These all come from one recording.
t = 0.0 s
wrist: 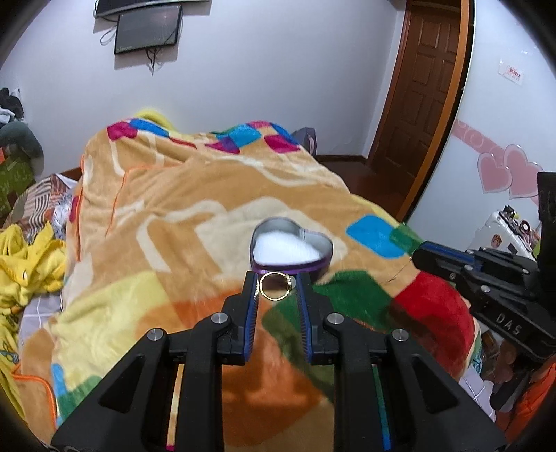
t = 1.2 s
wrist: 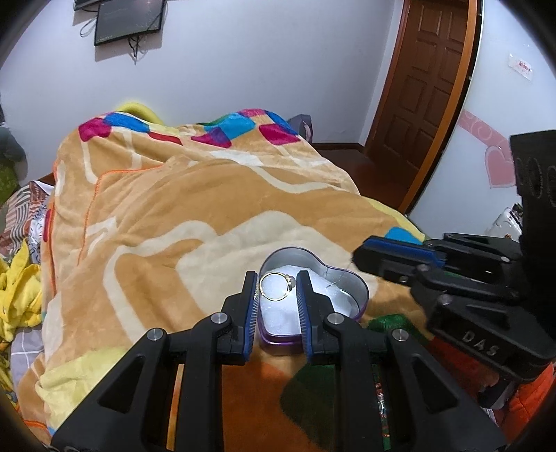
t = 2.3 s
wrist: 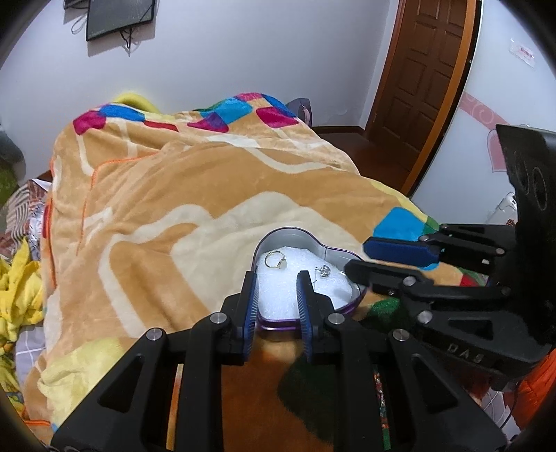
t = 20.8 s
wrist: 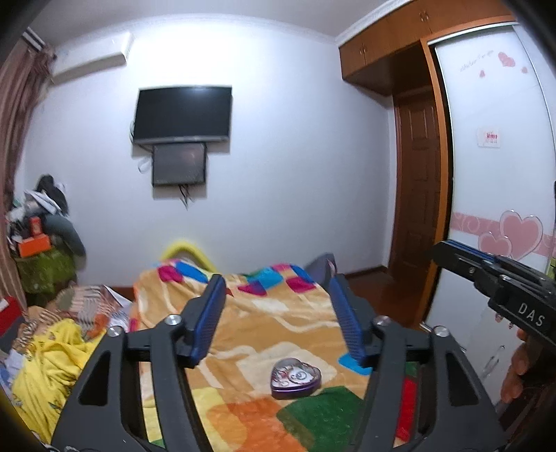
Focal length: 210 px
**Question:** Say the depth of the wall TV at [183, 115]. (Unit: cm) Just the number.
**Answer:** 125.2

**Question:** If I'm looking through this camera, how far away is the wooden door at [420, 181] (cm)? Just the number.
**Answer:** 169.7

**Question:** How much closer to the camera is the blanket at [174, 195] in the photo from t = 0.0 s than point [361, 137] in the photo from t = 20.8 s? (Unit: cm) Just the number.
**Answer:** 154.3

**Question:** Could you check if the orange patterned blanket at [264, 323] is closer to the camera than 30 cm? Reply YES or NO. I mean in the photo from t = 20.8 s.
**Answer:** NO

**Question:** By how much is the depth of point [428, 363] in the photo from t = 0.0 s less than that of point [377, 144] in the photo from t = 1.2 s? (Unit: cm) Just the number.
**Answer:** 180.2

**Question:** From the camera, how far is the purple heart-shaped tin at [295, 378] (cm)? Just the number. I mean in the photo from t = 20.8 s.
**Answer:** 33.6

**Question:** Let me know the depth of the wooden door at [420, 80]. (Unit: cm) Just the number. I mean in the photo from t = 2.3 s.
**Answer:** 115.5

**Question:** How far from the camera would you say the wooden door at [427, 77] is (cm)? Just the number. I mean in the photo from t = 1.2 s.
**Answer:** 110.6

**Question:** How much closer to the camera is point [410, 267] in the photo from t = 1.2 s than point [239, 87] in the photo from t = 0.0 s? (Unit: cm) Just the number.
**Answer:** 111.7

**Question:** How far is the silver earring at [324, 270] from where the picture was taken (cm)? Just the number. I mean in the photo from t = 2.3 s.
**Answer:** 18.1

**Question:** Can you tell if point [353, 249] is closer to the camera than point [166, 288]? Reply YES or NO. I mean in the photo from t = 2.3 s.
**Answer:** NO

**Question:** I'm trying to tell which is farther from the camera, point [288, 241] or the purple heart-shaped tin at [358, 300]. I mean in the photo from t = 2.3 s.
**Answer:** point [288, 241]

